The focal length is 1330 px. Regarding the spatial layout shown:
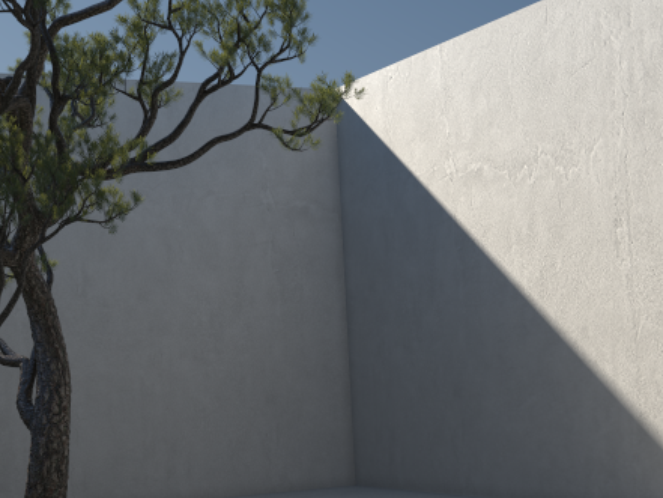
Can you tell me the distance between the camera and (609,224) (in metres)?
7.07

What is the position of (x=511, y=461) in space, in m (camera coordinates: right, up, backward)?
(1.04, -1.22, -7.73)

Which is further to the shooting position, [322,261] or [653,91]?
[322,261]

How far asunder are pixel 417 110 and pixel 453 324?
1383 millimetres

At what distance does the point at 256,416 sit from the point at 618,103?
324cm

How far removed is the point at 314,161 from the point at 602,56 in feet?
8.70

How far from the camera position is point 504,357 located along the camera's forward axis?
7799mm

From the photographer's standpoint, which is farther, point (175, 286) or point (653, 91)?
point (175, 286)

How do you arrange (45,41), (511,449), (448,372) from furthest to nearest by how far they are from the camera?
(448,372) > (511,449) > (45,41)

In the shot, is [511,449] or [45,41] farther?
[511,449]

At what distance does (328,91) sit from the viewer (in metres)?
4.75

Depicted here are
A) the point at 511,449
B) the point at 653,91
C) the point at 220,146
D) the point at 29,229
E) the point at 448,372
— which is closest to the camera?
the point at 29,229

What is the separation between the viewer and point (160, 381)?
854 cm

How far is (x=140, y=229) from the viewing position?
28.2ft

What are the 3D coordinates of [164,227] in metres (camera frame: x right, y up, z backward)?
(-1.09, 0.14, -8.67)

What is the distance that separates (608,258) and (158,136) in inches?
123

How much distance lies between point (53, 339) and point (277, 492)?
3.95m

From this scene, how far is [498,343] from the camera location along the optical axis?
785 centimetres

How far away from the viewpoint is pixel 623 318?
22.9ft

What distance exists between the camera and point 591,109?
720 centimetres

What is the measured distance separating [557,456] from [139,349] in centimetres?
275

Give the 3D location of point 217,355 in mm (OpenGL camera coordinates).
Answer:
(-755, -704, -8767)

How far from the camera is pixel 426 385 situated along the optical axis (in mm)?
8466
